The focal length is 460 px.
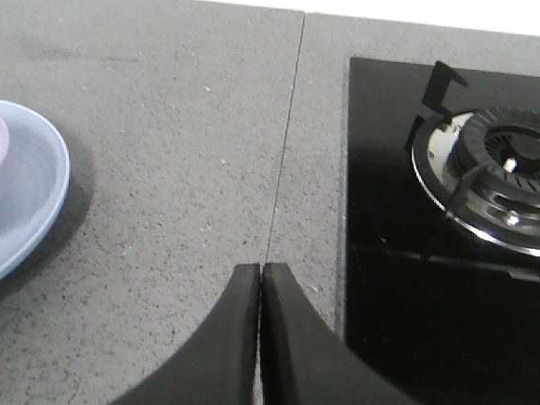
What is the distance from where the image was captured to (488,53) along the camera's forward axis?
573mm

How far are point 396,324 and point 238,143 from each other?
0.720 ft

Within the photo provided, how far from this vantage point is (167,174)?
41.5 cm

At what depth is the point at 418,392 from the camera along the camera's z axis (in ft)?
0.976

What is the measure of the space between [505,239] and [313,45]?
32.6 cm

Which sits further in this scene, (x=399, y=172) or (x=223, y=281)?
(x=399, y=172)

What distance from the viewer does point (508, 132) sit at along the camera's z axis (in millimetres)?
429

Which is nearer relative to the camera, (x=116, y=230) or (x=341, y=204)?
(x=116, y=230)

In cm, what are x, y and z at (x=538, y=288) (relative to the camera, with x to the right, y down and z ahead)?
(19.8, 6.3, 34.9)

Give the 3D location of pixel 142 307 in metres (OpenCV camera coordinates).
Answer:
(-0.090, 0.074, 0.331)

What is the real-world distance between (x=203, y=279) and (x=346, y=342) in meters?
0.112

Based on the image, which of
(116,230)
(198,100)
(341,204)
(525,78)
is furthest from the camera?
(525,78)

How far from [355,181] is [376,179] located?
2.0 centimetres

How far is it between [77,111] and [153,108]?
3.00 inches

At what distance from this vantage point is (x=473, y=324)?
0.328 meters

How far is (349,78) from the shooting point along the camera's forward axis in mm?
519

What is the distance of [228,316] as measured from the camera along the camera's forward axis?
0.090m

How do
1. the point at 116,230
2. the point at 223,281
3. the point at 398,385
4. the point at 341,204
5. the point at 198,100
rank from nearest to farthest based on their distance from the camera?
the point at 398,385, the point at 223,281, the point at 116,230, the point at 341,204, the point at 198,100

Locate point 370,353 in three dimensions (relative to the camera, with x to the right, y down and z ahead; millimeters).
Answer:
(66, 100, 312)

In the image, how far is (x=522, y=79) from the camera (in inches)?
20.88

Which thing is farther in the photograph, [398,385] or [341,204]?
[341,204]

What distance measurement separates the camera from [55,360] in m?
0.304

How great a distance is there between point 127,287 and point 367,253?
183 millimetres
